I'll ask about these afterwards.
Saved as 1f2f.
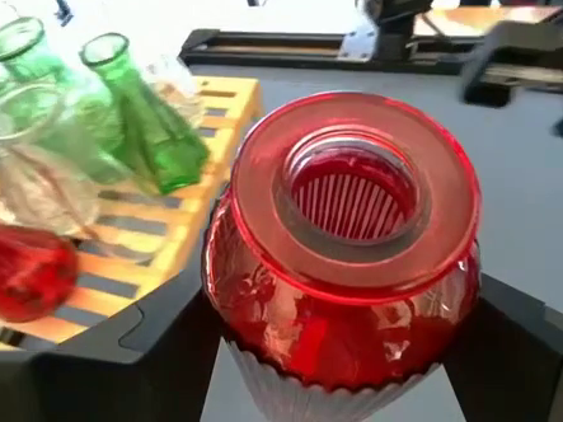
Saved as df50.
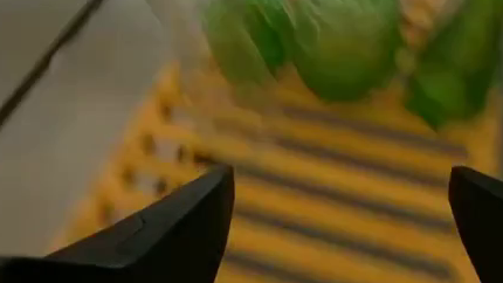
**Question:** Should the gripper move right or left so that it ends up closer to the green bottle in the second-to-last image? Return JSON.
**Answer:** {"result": "left"}

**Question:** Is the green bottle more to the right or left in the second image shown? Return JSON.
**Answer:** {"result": "right"}

